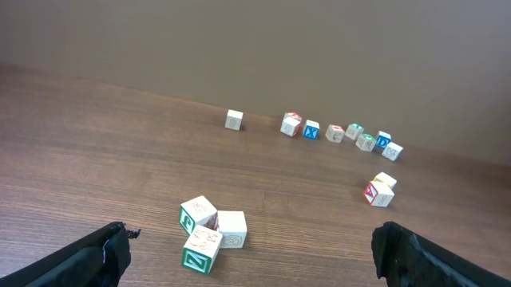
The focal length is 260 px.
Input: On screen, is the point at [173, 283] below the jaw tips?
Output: Yes
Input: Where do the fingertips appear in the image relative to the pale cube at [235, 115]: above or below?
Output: Below
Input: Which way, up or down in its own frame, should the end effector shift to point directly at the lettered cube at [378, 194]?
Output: Down
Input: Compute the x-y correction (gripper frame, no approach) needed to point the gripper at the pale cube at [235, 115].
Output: Left: 42 millimeters, down: 105 millimeters
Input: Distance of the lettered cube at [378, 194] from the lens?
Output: Approx. 411 millimeters
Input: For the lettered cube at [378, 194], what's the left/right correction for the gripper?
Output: Right: 196 millimeters
